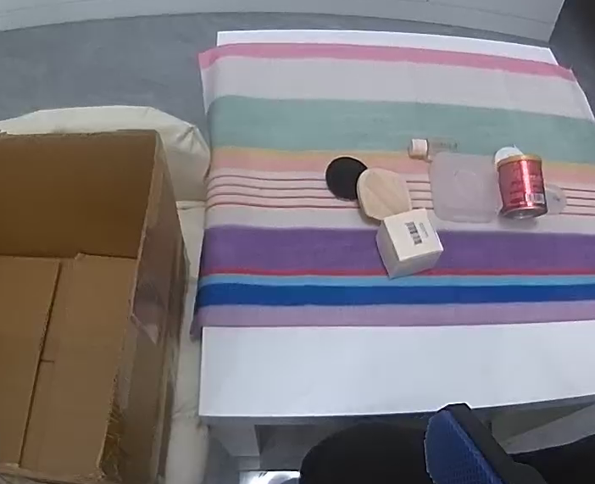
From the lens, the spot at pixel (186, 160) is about 58.1 cm away.
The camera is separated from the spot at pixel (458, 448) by 9.9 cm.
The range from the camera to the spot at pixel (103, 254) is 57.4 cm.
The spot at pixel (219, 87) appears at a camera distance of 66.5 cm.
